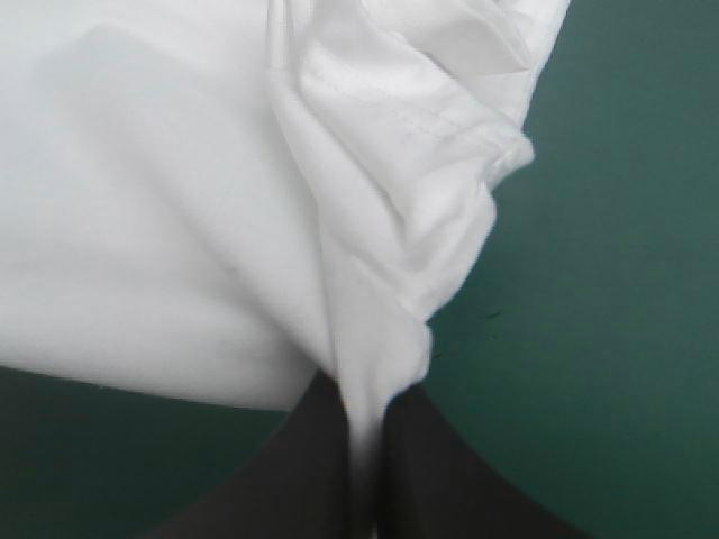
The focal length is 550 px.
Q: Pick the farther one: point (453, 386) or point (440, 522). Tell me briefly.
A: Depth comparison of point (453, 386) and point (440, 522): the farther is point (453, 386).
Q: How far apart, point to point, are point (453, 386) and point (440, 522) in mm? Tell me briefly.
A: The vector from point (453, 386) to point (440, 522) has a length of 201 millimeters.
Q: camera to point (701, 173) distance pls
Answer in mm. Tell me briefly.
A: In this image, the depth of point (701, 173) is roughly 233 millimeters.
